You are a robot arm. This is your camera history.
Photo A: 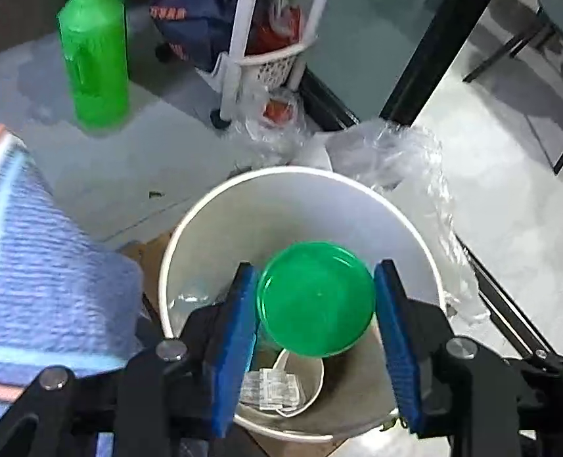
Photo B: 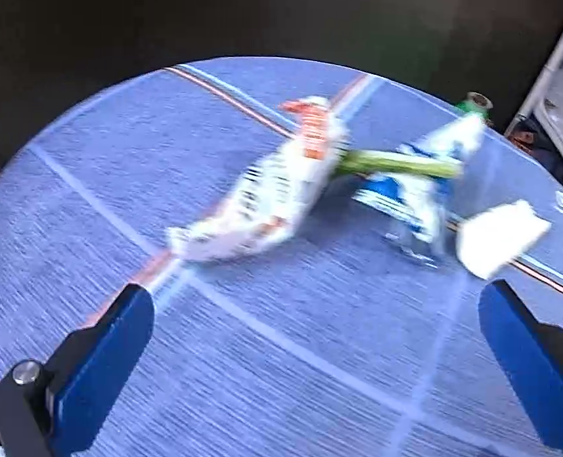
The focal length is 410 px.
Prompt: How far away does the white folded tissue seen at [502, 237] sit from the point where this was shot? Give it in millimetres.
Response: Approximately 298 mm.

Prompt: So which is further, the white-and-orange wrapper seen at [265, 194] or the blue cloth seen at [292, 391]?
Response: The white-and-orange wrapper.

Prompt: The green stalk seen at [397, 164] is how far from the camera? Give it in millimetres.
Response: Approximately 257 mm.

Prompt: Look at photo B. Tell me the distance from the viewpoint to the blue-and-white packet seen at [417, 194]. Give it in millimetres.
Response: Approximately 251 mm.

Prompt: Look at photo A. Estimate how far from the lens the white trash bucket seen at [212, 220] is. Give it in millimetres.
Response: Approximately 301 mm.

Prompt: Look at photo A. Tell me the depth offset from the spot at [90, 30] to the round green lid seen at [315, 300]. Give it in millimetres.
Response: Approximately -478 mm.

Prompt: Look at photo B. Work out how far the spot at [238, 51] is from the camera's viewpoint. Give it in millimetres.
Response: Approximately 1080 mm.

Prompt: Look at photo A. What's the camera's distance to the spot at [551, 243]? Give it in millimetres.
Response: Approximately 994 mm.

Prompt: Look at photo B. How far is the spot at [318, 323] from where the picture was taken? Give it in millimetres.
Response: Approximately 248 mm.

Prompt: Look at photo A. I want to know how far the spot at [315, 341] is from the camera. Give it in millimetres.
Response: Approximately 127 mm.

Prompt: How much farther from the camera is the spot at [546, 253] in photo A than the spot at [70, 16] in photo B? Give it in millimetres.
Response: 392 mm.

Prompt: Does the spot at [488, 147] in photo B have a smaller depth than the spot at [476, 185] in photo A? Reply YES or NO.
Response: YES.

